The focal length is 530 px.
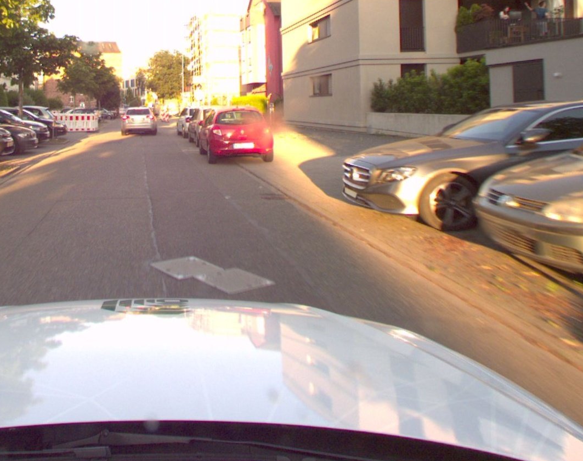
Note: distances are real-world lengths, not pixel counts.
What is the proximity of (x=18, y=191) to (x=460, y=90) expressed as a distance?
44.8 ft

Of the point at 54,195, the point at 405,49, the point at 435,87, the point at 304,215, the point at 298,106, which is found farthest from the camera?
the point at 298,106

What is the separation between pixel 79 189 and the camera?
30.8ft

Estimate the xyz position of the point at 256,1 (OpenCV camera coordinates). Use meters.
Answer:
(-3.08, -22.54, 52.25)

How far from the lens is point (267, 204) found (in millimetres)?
8627

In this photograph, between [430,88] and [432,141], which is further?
[430,88]

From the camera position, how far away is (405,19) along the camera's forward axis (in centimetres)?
2395

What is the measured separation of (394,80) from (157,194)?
1737cm

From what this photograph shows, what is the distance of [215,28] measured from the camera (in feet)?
209

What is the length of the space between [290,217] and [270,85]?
1751 inches

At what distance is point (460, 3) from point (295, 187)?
1795cm

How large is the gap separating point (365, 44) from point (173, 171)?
14.4 meters

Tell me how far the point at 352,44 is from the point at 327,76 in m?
4.03

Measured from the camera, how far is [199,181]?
1070 centimetres

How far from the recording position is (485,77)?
55.7 feet

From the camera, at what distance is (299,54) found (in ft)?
103

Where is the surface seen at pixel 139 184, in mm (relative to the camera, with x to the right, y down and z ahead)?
(-2919, -780, 10151)

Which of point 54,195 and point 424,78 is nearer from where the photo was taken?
point 54,195

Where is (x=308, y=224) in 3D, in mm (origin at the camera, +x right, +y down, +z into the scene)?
(167, -84, 7370)

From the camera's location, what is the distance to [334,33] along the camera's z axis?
25902 mm

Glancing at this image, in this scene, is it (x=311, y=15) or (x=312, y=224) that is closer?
(x=312, y=224)

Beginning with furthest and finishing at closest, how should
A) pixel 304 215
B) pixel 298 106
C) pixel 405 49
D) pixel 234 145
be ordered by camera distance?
pixel 298 106, pixel 405 49, pixel 234 145, pixel 304 215

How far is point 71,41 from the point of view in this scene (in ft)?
67.0
